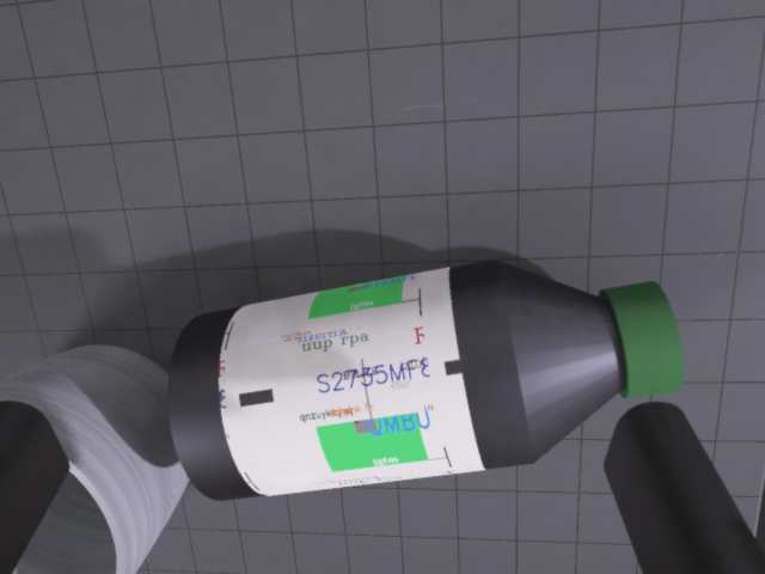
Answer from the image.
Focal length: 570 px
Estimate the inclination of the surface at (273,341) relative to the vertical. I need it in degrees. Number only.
37

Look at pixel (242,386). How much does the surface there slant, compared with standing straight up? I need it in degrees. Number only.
59

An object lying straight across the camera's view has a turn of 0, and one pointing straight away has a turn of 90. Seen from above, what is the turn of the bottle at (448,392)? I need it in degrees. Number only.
13

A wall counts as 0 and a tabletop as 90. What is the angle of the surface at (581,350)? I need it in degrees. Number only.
53

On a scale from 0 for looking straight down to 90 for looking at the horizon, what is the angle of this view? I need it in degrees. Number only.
19

